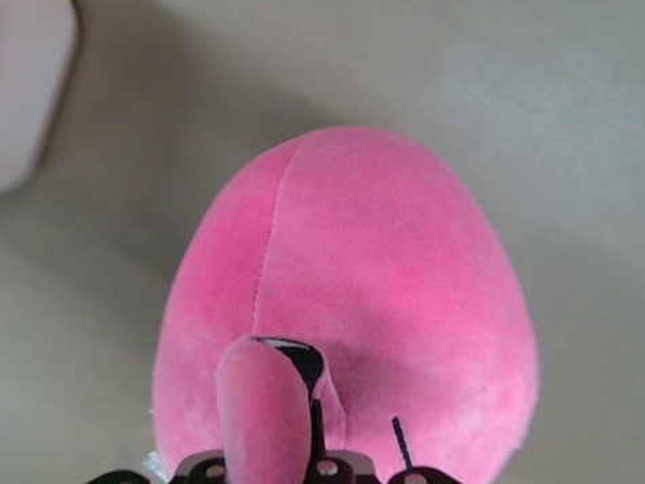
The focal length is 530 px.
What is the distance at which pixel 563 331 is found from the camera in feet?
1.342

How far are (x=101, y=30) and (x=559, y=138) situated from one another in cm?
36.6

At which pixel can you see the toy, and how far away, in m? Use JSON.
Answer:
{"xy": [368, 261], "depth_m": 0.175}

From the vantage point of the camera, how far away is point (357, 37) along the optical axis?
38.6 centimetres

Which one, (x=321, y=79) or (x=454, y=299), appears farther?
(x=321, y=79)

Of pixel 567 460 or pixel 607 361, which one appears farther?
pixel 567 460

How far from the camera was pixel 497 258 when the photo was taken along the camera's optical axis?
19.5 cm

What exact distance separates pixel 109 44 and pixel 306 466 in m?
0.411

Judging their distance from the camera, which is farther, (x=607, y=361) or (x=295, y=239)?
(x=607, y=361)

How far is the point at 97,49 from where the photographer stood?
42.8cm

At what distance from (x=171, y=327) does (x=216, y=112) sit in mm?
280

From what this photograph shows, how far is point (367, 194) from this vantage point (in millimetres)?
185

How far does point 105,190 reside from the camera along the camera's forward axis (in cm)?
45.9

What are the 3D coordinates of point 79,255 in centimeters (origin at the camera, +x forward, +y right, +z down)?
(48.1, -22.3, 1.2)

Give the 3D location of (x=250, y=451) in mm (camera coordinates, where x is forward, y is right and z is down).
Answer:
(109, -15, 43)

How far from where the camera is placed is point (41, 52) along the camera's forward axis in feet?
1.209

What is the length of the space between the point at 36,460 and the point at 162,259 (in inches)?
11.25

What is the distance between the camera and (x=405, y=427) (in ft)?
0.553
